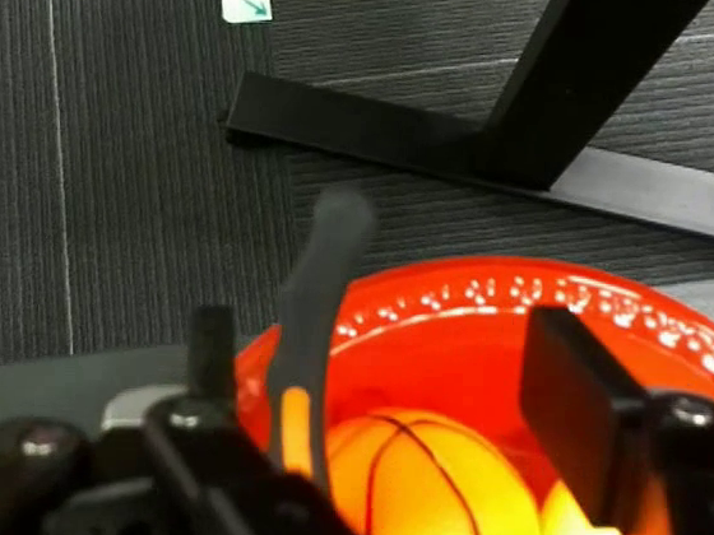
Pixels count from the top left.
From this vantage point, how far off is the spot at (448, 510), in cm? 21.1 centimetres
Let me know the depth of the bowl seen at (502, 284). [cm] 22.5 centimetres
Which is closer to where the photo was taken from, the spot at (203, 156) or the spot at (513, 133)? The spot at (513, 133)
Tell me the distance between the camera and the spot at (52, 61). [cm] 105.3 centimetres
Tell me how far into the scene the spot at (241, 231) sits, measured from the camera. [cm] 102.2 centimetres
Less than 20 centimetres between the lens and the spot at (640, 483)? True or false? True
